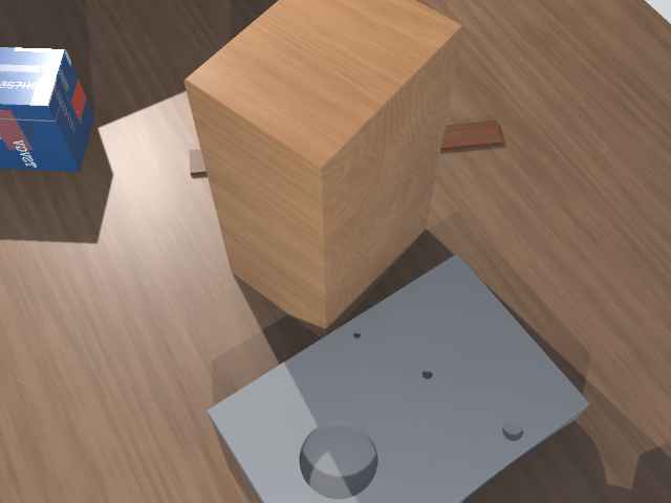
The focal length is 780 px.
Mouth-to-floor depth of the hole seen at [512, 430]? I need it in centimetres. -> about 0.3 cm
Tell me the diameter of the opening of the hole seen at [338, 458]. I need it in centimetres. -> about 5.0 cm
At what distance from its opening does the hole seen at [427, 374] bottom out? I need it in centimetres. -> about 0.6 cm
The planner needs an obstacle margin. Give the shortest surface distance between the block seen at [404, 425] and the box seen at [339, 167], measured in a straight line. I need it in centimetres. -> about 0.5 cm
